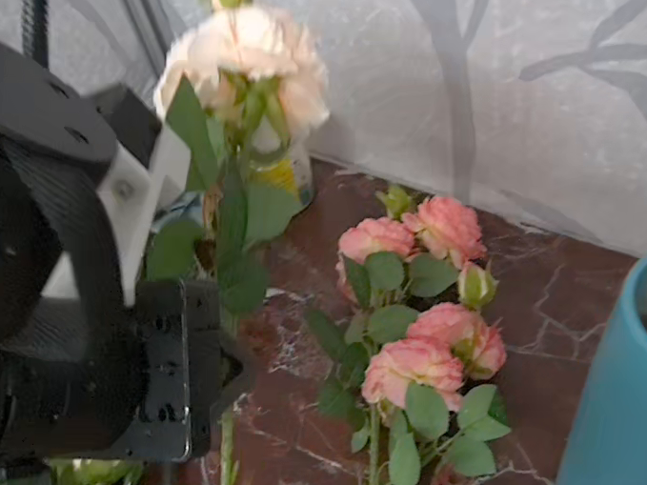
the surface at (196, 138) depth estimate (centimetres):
32.5
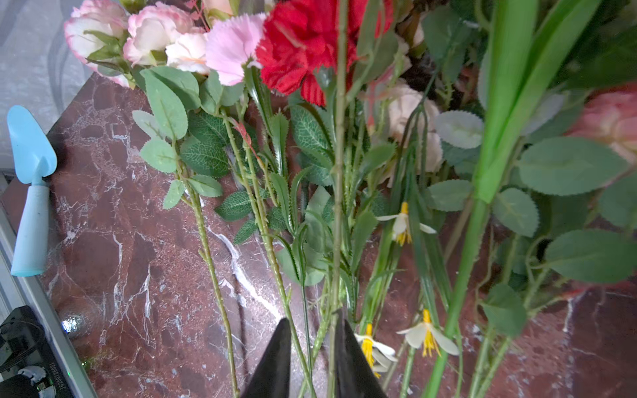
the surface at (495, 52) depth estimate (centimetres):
9.8
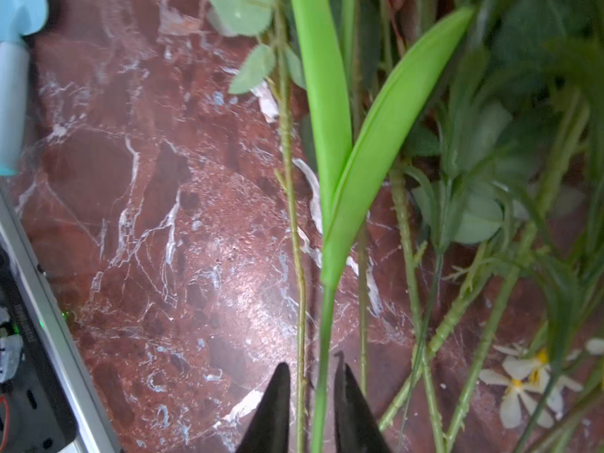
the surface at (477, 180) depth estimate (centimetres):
12.6
